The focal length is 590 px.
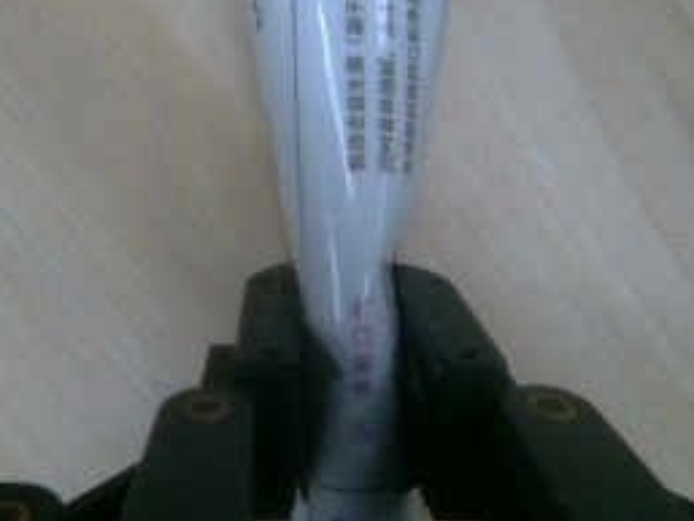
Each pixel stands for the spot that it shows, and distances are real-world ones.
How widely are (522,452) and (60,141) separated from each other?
99 mm

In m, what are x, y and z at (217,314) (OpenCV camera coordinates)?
(-0.027, 0.011, 0.118)

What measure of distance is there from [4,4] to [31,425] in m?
0.09

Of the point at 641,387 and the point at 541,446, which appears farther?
the point at 641,387

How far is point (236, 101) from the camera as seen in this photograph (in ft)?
0.37

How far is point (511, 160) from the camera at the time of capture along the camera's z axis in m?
0.12

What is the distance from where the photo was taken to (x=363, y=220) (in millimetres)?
78

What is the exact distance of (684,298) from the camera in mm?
123

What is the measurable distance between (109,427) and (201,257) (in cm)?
4.3

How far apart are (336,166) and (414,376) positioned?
3.0 cm

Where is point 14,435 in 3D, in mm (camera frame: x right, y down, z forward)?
(-73, 38, 121)

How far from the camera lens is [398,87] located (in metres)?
0.08

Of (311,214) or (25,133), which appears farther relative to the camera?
(25,133)

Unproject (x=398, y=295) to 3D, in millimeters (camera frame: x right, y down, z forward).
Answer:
(7, 5, 89)

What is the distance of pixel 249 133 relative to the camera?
113 millimetres

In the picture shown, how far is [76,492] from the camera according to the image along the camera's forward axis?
12.3 centimetres

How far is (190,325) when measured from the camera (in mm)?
118

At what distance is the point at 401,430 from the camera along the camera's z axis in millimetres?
81

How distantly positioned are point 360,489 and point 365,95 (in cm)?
5.2
